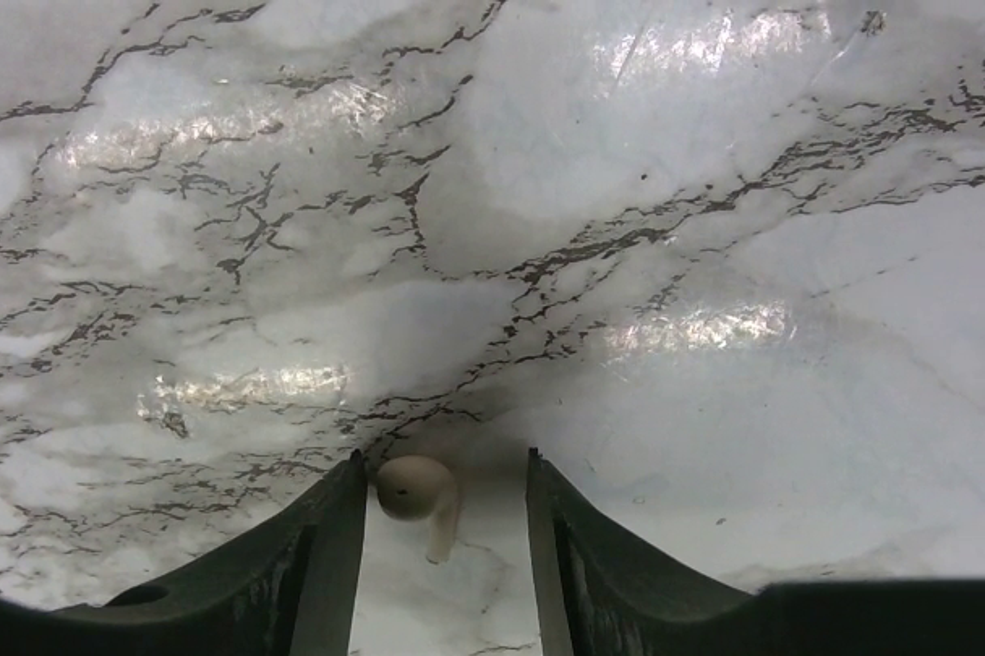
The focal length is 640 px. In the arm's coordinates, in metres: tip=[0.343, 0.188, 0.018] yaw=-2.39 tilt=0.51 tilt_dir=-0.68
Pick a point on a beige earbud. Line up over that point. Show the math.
Beige earbud: pixel (418, 489)
Where the gripper would land: (445, 474)
Offset right in the picture ~ -0.006 m
Offset up in the picture ~ -0.003 m
Picture right, in the arm's axes = (cos(yaw), sin(yaw)) = (cos(-2.39), sin(-2.39)) = (-0.731, -0.683)
Picture up, in the arm's axes = (-sin(yaw), cos(yaw)) = (0.683, -0.731)
Move = offset right * picture right + offset up * picture up = -0.006 * (-0.731, -0.683) + (-0.003) * (0.683, -0.731) = (0.002, 0.006) m
Goal = tip + move = (0.343, 0.188) + (0.002, 0.006) = (0.345, 0.194) m
Distance to move = sqrt(0.002**2 + 0.006**2) = 0.006 m
Lined up before moving (within 0.02 m)? 0.006 < 0.02, so yes
